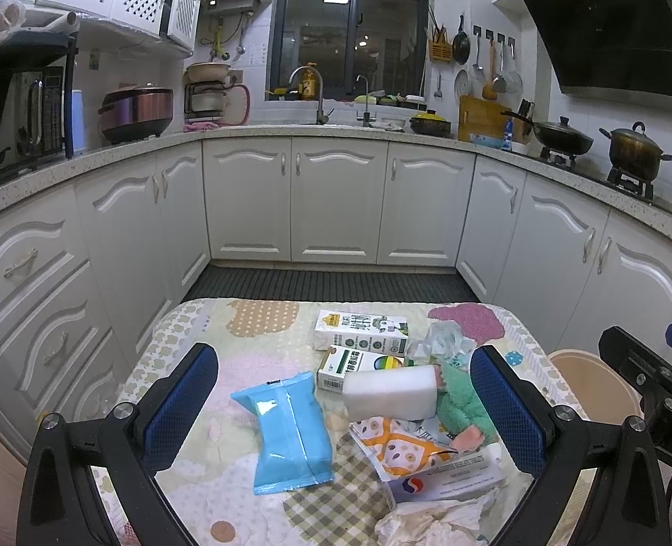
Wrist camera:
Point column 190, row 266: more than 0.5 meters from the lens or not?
yep
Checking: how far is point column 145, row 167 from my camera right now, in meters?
0.840 meters
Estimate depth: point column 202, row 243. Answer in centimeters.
145.8 centimeters
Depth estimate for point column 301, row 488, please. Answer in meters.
0.220 meters
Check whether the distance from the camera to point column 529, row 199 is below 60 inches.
yep
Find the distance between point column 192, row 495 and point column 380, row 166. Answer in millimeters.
1424 millimeters
